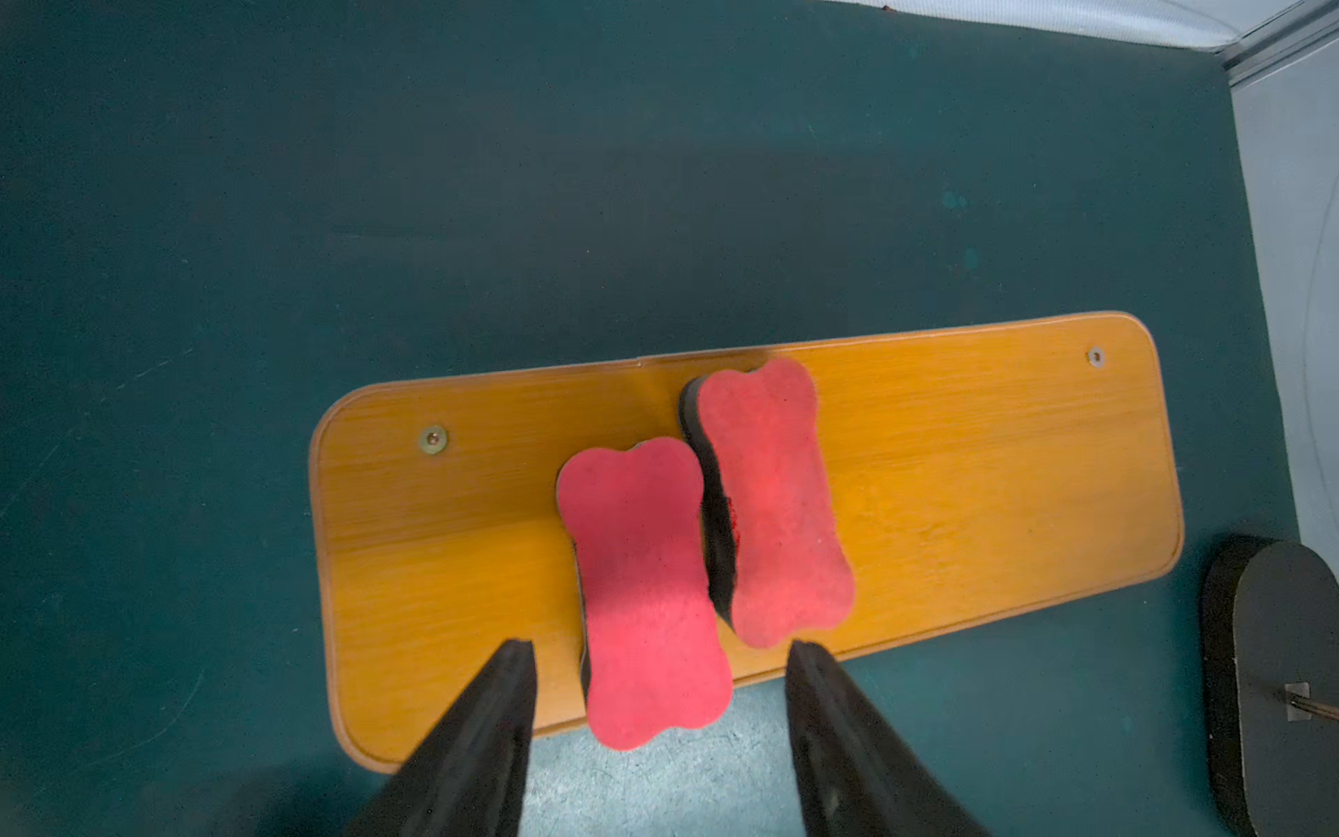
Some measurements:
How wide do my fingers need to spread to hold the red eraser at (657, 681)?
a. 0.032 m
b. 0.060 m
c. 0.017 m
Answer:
a
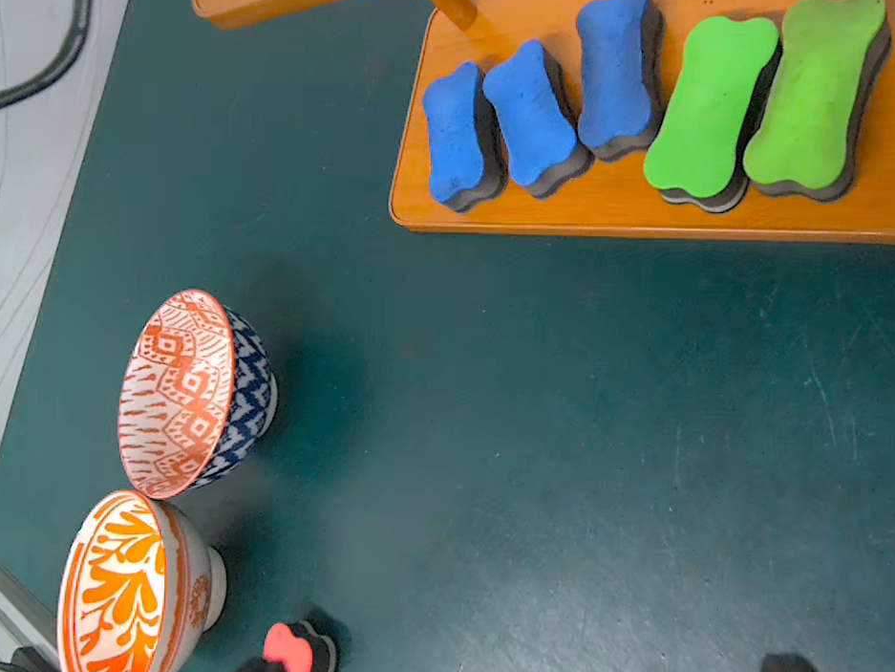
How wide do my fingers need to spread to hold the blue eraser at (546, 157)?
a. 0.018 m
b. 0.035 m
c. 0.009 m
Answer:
b
